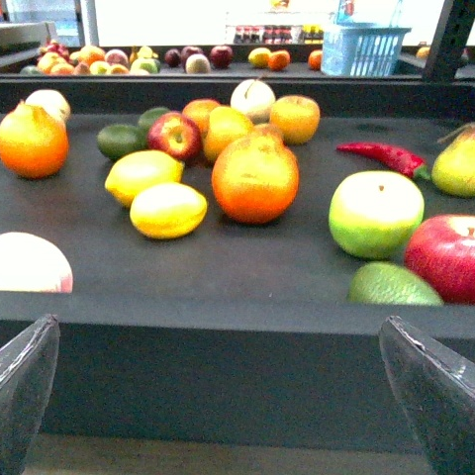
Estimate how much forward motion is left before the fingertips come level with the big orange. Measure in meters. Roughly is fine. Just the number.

0.30

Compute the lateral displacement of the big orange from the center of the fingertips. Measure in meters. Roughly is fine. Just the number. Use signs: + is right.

+0.06

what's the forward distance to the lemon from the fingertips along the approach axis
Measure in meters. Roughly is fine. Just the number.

0.28

